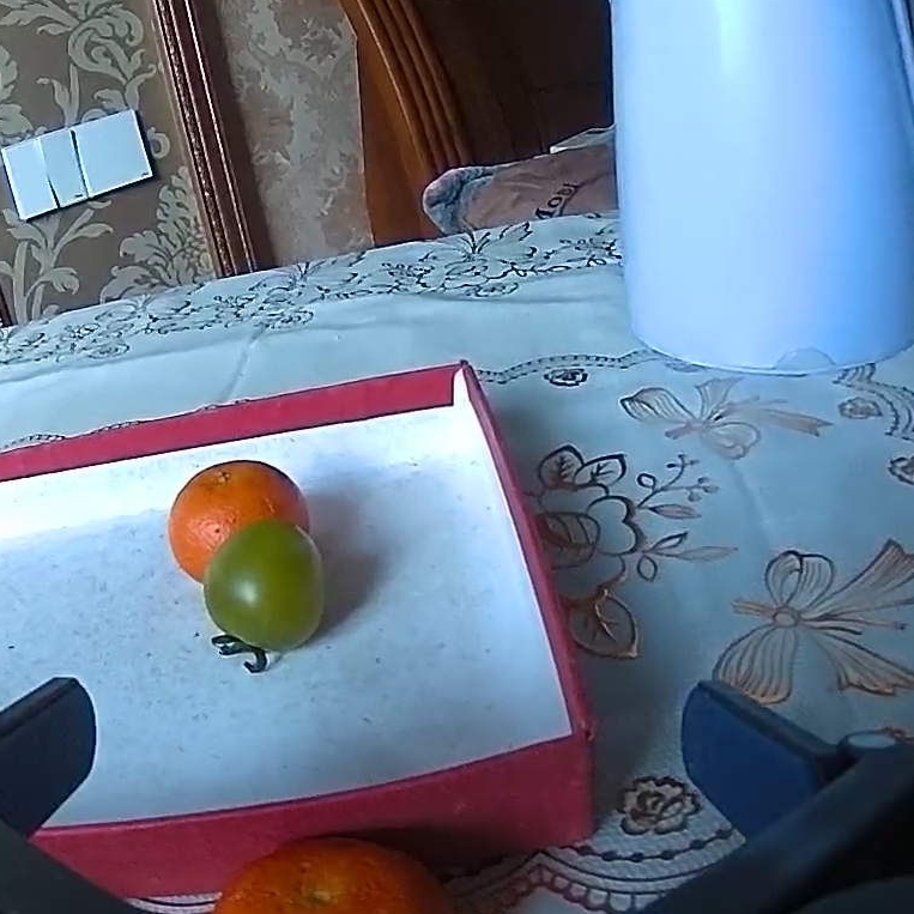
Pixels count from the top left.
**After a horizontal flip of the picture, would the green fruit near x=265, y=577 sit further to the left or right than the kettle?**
right

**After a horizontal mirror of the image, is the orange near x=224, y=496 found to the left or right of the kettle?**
right

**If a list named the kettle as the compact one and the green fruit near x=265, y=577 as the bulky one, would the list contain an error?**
yes

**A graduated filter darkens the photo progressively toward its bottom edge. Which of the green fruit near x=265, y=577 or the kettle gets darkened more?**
the green fruit

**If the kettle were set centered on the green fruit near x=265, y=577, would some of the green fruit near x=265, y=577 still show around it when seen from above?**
no

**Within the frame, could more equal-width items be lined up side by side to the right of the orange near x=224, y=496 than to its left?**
yes

